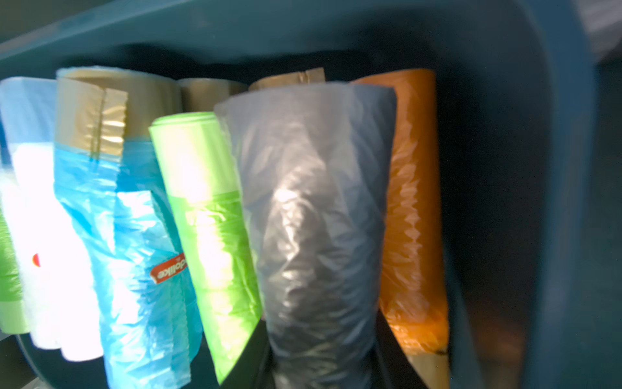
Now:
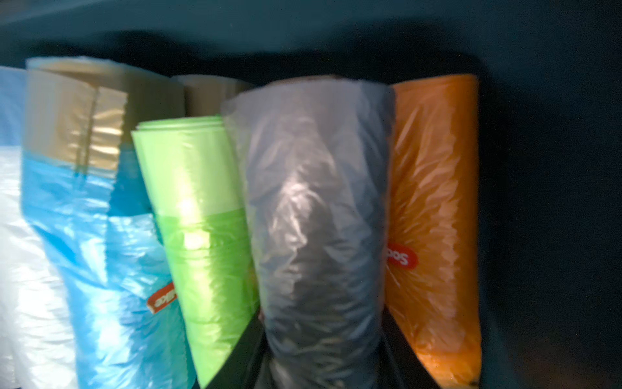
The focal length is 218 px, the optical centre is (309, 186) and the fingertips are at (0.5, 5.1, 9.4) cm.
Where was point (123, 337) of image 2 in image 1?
[131, 301]
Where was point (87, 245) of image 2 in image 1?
[99, 217]
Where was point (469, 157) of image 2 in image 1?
[427, 143]
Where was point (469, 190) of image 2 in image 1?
[427, 173]
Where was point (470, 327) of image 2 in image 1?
[434, 300]
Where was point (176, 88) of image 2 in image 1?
[173, 88]
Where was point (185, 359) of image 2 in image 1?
[187, 329]
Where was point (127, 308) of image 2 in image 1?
[134, 277]
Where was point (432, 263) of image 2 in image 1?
[397, 240]
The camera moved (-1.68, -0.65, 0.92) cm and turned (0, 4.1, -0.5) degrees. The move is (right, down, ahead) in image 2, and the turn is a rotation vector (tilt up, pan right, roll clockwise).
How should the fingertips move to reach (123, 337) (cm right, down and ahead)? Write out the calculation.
In image 1: (131, 301)
Lens distortion: small
Without the rotation = (131, 301) rotated by (0, -4.1, 0.5) degrees = (102, 307)
Disparity in y = 307 - 337 = -30 px
Pixels from centre = 307 - 186 = 121 px
Depth = (focal length × move down - pixels from centre × move ahead) / disparity = (218 × (-0.65) - 121 × 0.92) / (-30) = (-141.7 - 111.32) / (-30) = -253.02 / (-30) = 8.4 cm
Right of the camera ≈ -7.2 cm
Down from the camera ≈ 5.5 cm
Offset = (right, down, depth) - fingertips = (-7.2, 5.5, 8.4) - (0.5, 5.1, 9.4) = (-7.7, 0.4, -1.0) cm
Would closing now pinch that exact spot? no
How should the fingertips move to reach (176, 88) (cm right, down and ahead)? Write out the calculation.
In image 1: (173, 88)
Lens distortion: small
Without the rotation = (173, 88) rotated by (0, -4.1, 0.5) degrees = (151, 82)
Disparity in x = 151 - 176 = -25 px
Pixels from centre = 151 - 309 = -158 px
Depth = (focal length × move right - pixels from centre × move ahead) / disparity = (218 × (-1.68) - (-158) × 0.92) / (-25) = (-366.24 - (-145.36)) / (-25) = -220.88 / (-25) = 8.8 cm
Right of the camera ≈ -5.4 cm
Down from the camera ≈ -3.7 cm
Offset = (right, down, depth) - fingertips = (-5.4, -3.7, 8.8) - (0.5, 5.1, 9.4) = (-5.9, -8.8, -0.6) cm
Would closing now pinch that exact spot? no
